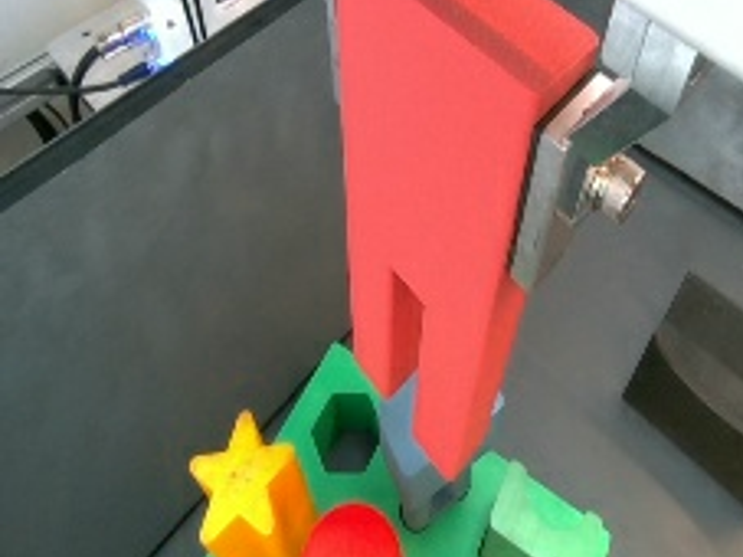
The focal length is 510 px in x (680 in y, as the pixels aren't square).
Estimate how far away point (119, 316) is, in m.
0.372
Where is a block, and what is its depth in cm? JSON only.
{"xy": [256, 525], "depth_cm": 25.1}
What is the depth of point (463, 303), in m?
0.154
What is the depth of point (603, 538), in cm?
34.3
